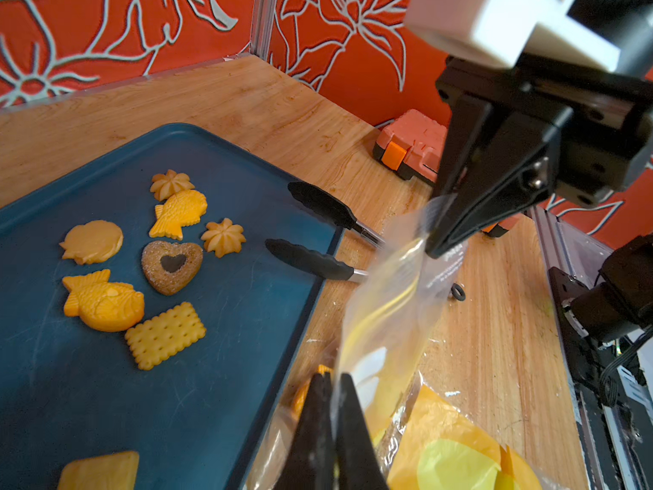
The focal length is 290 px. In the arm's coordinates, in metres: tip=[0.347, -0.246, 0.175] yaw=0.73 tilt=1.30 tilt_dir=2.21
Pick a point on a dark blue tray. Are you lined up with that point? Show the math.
Dark blue tray: at (10, 377)
Spot straight below the gripper: (267, 471)
Gap right in the image ≈ -0.170 m
Gap up in the image ≈ 0.034 m
Image right, in the arm's axes = (cos(yaw), sin(yaw)) = (cos(0.73), sin(0.73)) = (0.745, 0.667)
Image up, in the arm's axes = (-sin(yaw), cos(yaw)) = (-0.667, 0.745)
Move = gap right × image right + gap up × image up = -0.170 × (0.745, 0.667) + 0.034 × (-0.667, 0.745) = (-0.149, -0.088) m
Target = tip + move = (0.347, -0.246) + (-0.149, -0.088) = (0.198, -0.334) m
Length of the move = √((-0.149)² + (-0.088)²) = 0.173 m
Lined up (within 0.02 m)? 0.173 ≥ 0.02, so no
